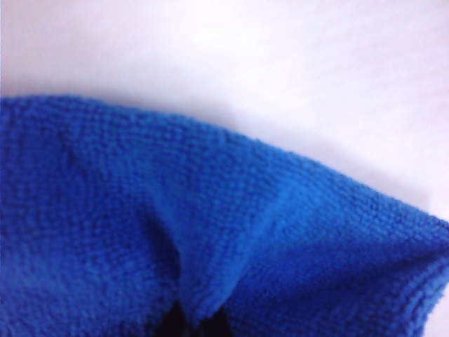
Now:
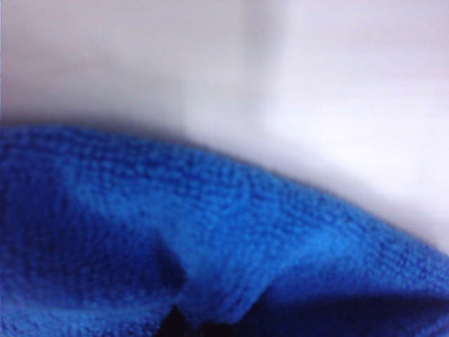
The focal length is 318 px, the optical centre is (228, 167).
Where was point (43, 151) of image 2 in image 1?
moved
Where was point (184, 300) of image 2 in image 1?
on the gripper
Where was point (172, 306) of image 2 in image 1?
on the gripper
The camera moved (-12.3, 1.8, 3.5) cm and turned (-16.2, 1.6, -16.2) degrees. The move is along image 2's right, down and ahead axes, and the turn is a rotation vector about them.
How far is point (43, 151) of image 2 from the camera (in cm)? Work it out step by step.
Match in image 1: it moved, so can't triangulate
Depth ≈ 7.7 cm
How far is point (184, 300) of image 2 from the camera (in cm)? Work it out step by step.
Match in image 1: it moves with the camera, so can't triangulate
Depth ≈ 8.9 cm
